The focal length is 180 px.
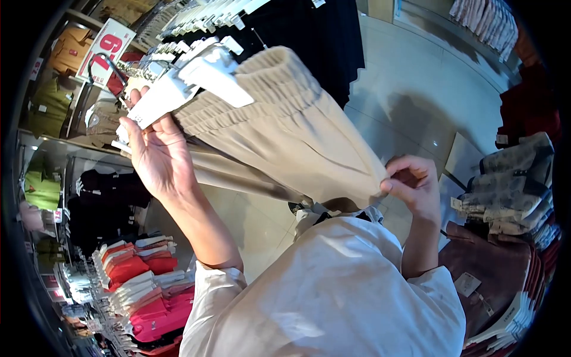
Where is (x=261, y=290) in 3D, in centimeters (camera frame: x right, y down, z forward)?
(-4.2, 17.2, 25.1)

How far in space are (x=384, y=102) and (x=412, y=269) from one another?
1480 millimetres

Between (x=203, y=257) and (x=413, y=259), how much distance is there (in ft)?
1.364

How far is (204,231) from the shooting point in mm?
263

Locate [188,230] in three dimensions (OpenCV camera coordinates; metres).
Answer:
(-0.154, 0.075, 0.249)

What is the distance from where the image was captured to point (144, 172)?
16.9 centimetres

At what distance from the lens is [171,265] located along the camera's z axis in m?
1.168

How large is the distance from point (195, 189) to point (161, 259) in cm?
129.8

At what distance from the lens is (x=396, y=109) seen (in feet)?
4.272

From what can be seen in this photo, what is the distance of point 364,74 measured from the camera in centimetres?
137.3

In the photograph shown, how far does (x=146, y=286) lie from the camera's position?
28.43 inches

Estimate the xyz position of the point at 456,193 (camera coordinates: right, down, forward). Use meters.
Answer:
(1.342, 0.097, 0.990)

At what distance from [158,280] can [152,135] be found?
120.3cm

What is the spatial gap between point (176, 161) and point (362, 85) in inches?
65.41

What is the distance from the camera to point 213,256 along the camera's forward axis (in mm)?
302

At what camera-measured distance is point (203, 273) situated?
0.292 meters

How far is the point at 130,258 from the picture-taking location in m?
0.768

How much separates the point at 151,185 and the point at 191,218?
0.256 feet
